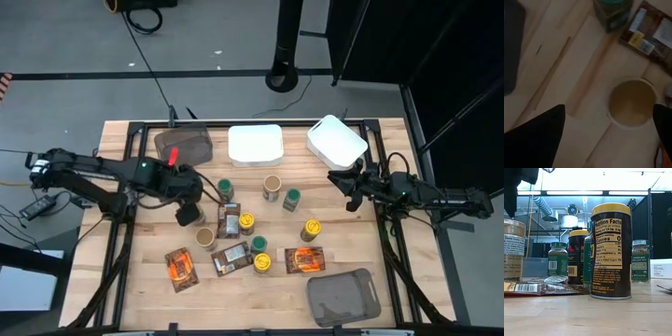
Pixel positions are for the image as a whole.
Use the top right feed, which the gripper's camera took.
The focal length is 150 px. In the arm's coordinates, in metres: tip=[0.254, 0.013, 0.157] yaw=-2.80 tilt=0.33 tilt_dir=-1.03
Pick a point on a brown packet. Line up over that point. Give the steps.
Brown packet: at (663, 39)
Where the gripper would land: (608, 94)
Offset right in the image ≈ 0.088 m
Offset up in the image ≈ 0.091 m
Image right, in the arm's axes = (cos(yaw), sin(yaw)) = (cos(-2.80), sin(-2.80)) = (-0.942, -0.335)
Image up, in the arm's axes = (-sin(yaw), cos(yaw)) = (0.335, -0.942)
Move = offset right * image right + offset up * image up = 0.088 * (-0.942, -0.335) + 0.091 * (0.335, -0.942) = (-0.052, -0.115) m
Goal = tip + move = (0.254, 0.013) + (-0.052, -0.115) = (0.202, -0.102) m
Distance to move = sqrt((-0.052)^2 + (-0.115)^2) = 0.126 m
Lined up before moving (within 0.02 m)? 0.126 >= 0.02, so no
